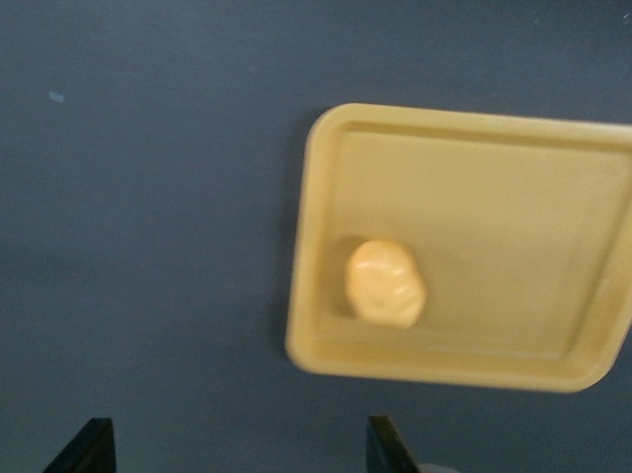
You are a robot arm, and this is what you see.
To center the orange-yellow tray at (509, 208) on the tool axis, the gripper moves 23.6 cm to the right and 10.6 cm up.
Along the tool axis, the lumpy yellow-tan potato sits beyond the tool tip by 25.0 cm.
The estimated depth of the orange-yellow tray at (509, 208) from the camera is 41.5 cm.
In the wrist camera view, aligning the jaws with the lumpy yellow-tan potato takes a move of 11.6 cm to the right and 3.5 cm up.
